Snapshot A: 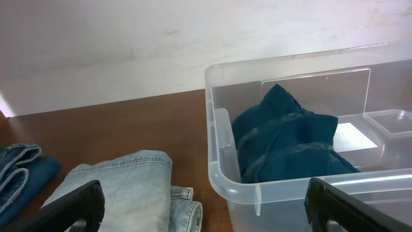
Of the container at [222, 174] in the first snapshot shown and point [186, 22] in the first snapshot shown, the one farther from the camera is point [186, 22] in the first snapshot shown.
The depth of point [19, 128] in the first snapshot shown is 55 cm.
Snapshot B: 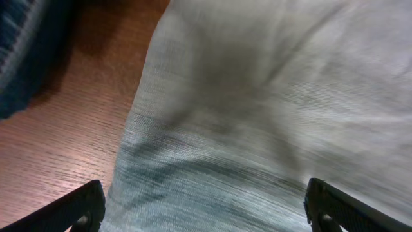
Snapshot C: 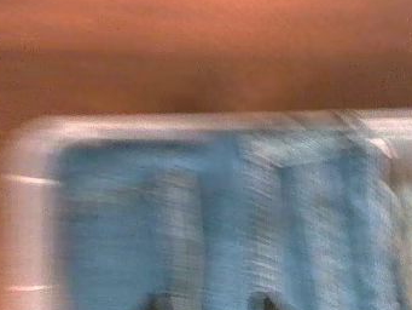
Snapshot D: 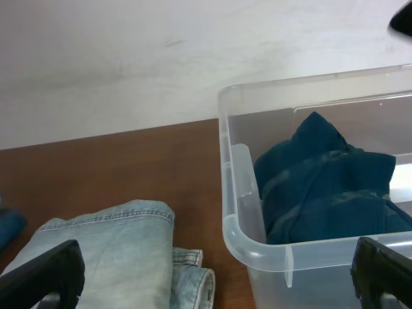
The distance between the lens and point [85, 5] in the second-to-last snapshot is 38 cm.
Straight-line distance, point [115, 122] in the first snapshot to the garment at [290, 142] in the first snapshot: 41 cm.
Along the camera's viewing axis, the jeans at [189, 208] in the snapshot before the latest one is 21 cm out.
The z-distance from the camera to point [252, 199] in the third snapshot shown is 21 cm.
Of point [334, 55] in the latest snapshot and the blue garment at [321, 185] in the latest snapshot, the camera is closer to the blue garment at [321, 185] in the latest snapshot.
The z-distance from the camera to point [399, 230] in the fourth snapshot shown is 21 cm.
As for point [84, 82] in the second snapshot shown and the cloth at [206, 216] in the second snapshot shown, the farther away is point [84, 82] in the second snapshot shown.
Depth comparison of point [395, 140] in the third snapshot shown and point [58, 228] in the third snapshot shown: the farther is point [395, 140] in the third snapshot shown.
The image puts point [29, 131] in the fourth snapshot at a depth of 63 cm.
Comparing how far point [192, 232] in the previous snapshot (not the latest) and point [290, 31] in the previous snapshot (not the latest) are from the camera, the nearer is point [192, 232] in the previous snapshot (not the latest).
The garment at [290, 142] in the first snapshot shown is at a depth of 27 cm.
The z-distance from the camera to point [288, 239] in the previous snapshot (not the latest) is 21 cm.
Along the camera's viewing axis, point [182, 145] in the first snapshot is 41 cm out.
